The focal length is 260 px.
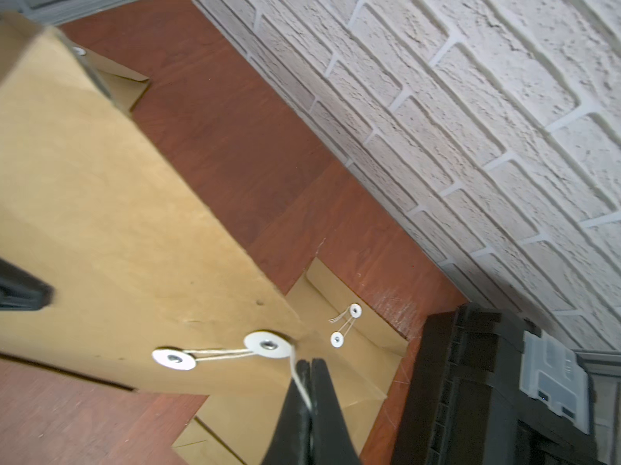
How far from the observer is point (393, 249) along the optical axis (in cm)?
57.3

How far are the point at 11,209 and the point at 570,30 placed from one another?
43.1 centimetres

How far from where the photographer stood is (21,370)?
339 millimetres

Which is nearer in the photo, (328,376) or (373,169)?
(328,376)

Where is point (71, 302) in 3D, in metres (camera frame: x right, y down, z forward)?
(-0.101, 0.028, 0.113)

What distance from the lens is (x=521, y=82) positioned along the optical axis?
1.009ft

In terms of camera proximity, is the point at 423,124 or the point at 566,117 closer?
the point at 566,117

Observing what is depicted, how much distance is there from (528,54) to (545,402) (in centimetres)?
43.1

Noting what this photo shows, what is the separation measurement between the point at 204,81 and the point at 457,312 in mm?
636

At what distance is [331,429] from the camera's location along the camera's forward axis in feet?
0.216

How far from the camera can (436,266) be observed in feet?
1.978

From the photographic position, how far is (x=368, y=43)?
38.7cm

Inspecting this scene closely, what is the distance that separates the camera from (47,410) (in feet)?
1.103

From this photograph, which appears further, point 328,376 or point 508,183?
point 508,183

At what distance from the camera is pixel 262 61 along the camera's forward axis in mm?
558

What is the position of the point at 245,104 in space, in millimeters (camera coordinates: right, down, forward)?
(-136, -254, 551)

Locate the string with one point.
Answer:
[302, 387]

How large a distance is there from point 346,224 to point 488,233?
26.4 cm
